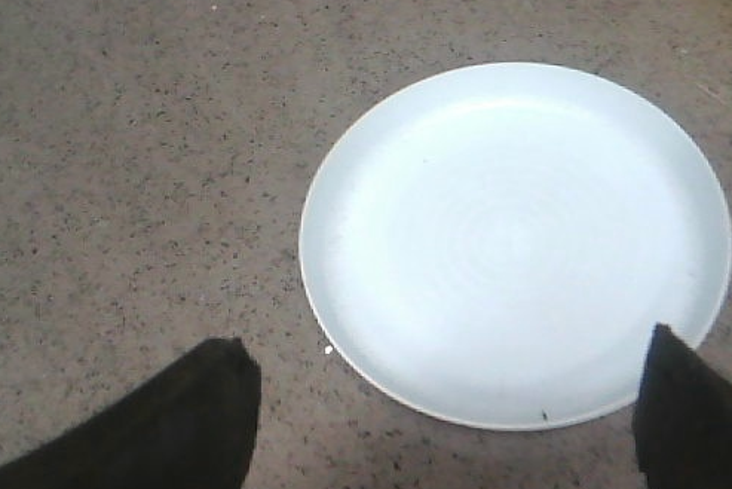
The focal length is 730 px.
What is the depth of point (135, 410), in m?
0.086
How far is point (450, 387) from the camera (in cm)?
28.8
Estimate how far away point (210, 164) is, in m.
0.363
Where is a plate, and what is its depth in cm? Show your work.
Pixel: (511, 217)
Endpoints: (300, 245), (731, 245)
Apparent size = 731 - 300 = 431 px
Actual size ≈ 18.0 cm
Depth = focal length × actual size / apparent size = 730 × 18.0 / 431 = 30.5 cm
